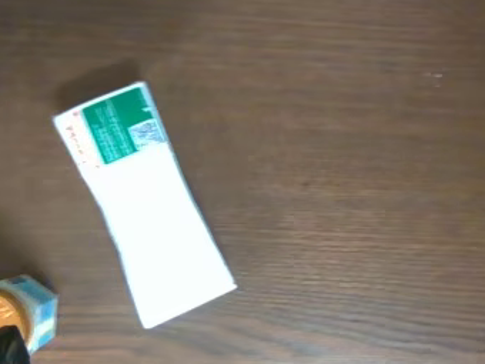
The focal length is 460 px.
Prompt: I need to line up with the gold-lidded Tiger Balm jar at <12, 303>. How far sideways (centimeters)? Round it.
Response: left 11

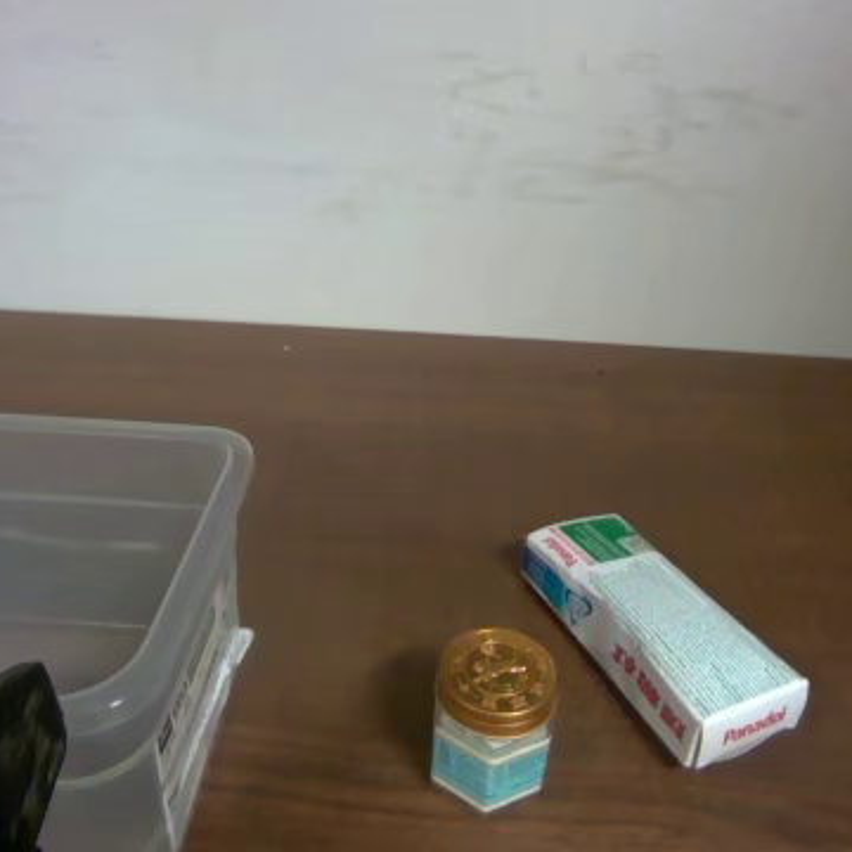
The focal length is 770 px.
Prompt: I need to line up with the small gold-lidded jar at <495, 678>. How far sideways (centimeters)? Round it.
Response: right 2

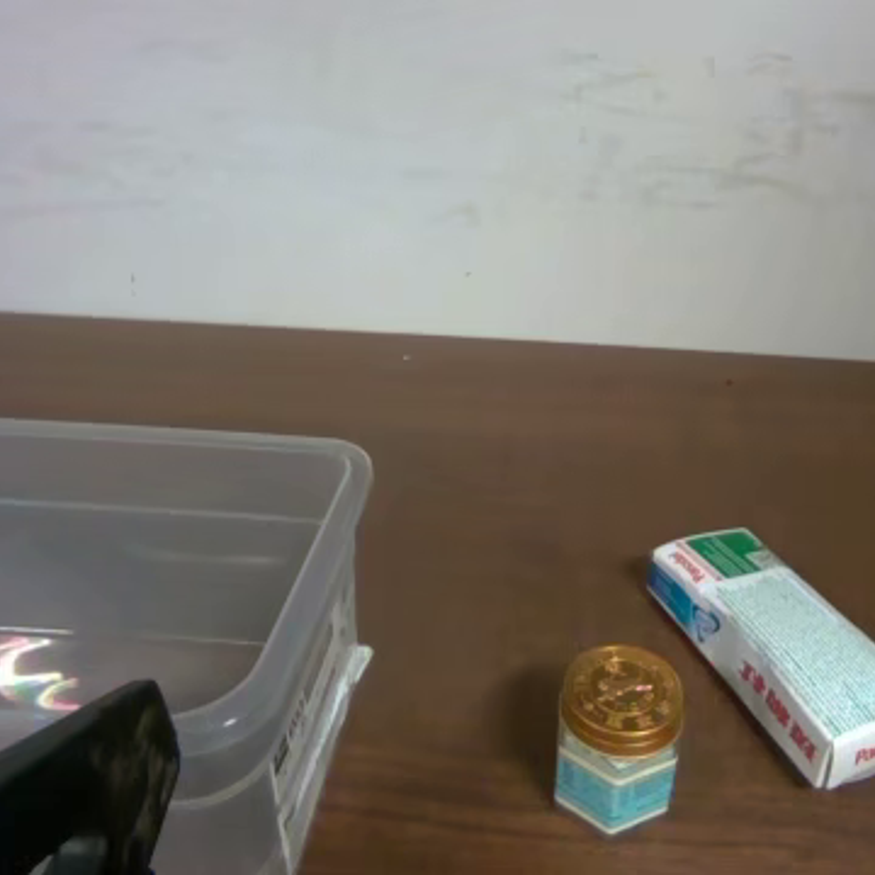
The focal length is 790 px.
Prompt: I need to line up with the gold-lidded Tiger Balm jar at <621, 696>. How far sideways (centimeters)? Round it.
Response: right 2

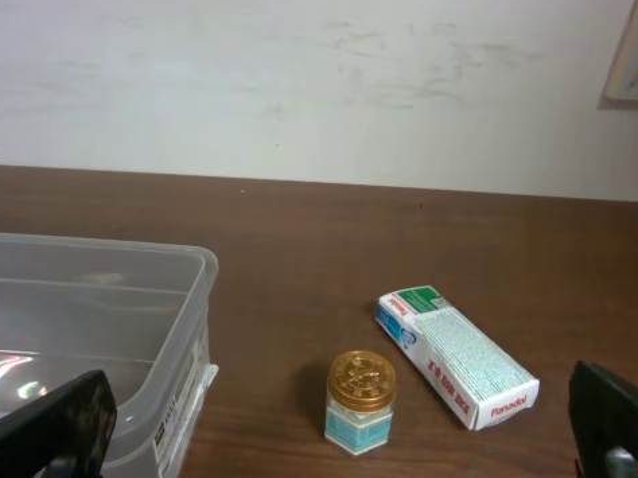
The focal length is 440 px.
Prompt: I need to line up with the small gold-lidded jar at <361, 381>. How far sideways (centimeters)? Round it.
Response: right 2

